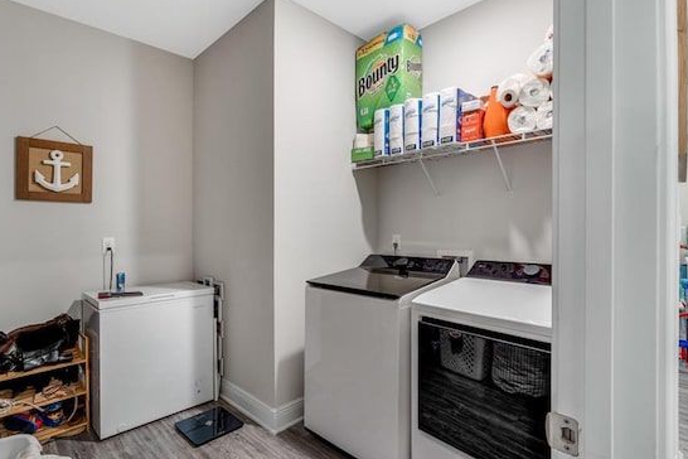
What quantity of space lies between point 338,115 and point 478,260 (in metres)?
1.33

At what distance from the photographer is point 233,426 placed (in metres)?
2.17

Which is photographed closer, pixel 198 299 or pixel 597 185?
pixel 597 185

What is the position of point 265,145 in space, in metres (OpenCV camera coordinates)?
(-0.49, -0.51, 2.18)

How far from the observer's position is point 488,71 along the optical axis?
2196 millimetres

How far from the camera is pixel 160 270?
2730 millimetres

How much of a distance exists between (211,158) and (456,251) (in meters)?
1.89

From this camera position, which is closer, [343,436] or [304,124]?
[343,436]

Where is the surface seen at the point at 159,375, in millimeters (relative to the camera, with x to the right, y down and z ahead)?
(-1163, 913, 2236)

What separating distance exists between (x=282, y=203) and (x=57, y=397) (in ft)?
5.53

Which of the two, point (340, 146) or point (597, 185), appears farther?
point (340, 146)

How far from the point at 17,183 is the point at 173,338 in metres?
1.33

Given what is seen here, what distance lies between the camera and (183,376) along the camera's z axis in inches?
92.5

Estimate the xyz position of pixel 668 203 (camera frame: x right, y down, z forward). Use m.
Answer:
(0.47, -0.04, 0.54)

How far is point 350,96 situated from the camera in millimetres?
2595

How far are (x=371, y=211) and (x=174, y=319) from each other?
156cm

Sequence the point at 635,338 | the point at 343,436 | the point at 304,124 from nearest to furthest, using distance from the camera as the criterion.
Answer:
the point at 635,338 → the point at 343,436 → the point at 304,124

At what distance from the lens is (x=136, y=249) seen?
103 inches

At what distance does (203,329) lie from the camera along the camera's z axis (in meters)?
2.46

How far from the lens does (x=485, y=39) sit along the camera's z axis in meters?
2.21

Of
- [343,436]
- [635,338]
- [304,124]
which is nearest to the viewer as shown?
[635,338]

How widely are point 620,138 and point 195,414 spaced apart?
8.60 ft

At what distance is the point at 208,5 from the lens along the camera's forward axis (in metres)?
2.21
